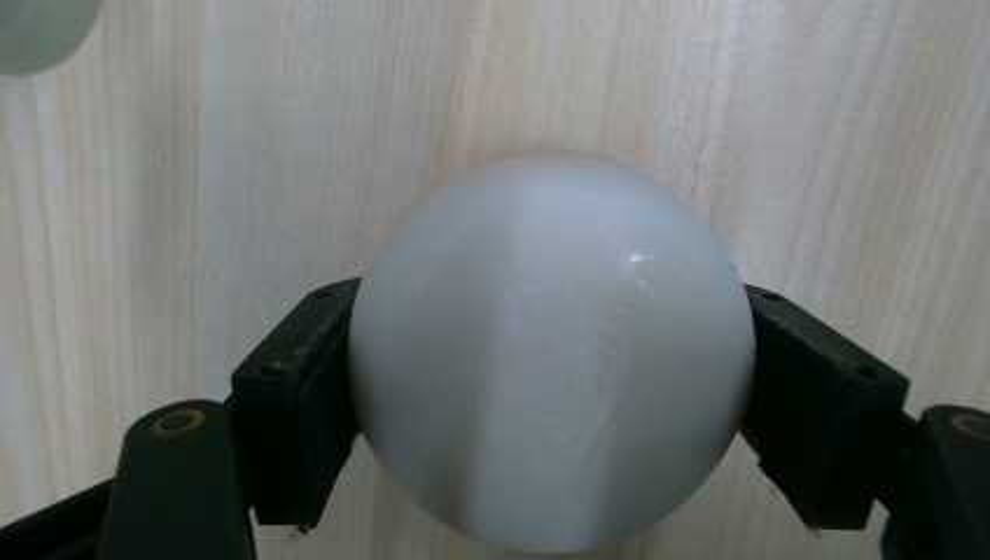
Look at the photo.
The estimated width of the white ball at x=554, y=346 is 2.4 inches.
Measured from the camera, the white ball at x=554, y=346 is 2.8 inches away.
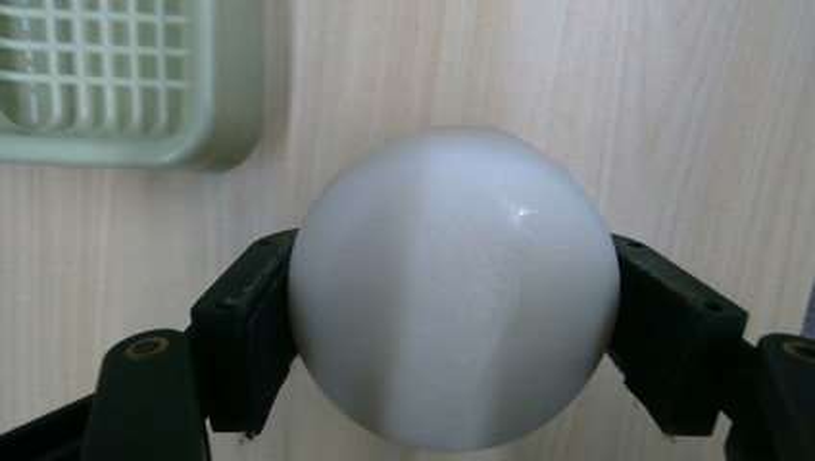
Measured from the camera, the white ball is 2.9 inches away.
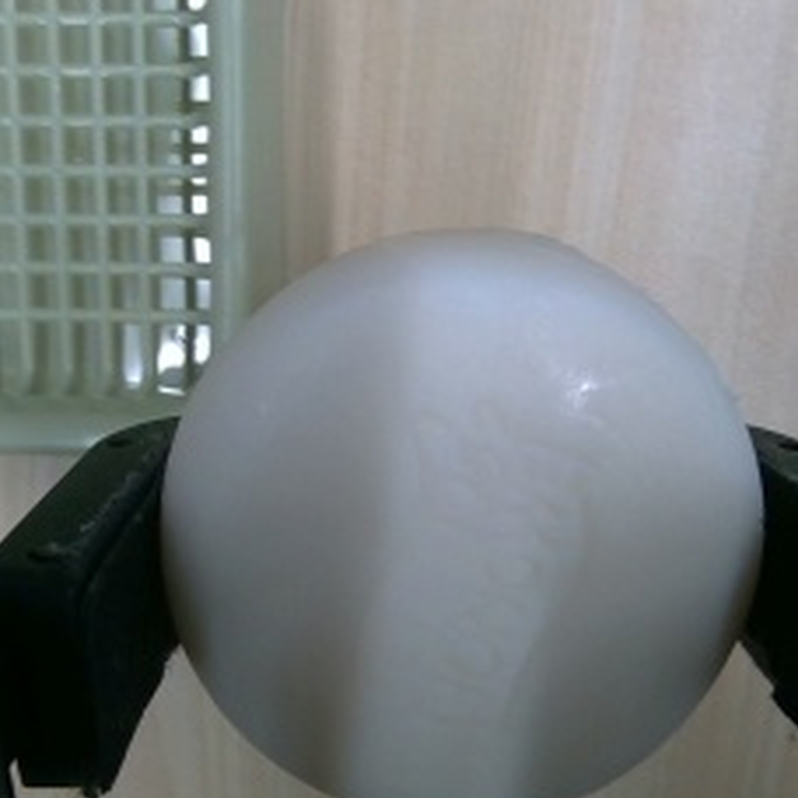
Measured from the camera, the white ball is 2.9 inches away.
